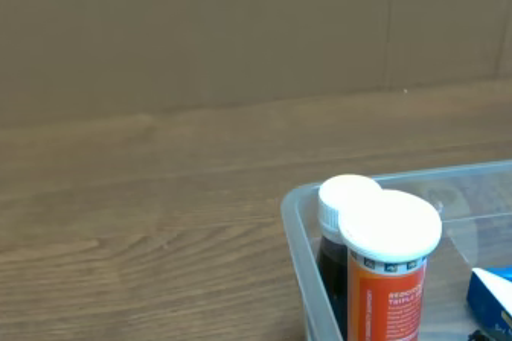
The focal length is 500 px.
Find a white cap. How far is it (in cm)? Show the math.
Pixel: (393, 224)
Opposite edges: (340, 226), (441, 226)
Size in the image = 441 - 340 = 101 px
Actual size: about 3.2 cm
Distance from the camera = focal length * actual size / size in the image = 500 * 3.2 / 101 = 15.8 cm
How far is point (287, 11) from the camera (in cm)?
56.7
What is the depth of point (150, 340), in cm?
30.7
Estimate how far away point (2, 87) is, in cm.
59.2
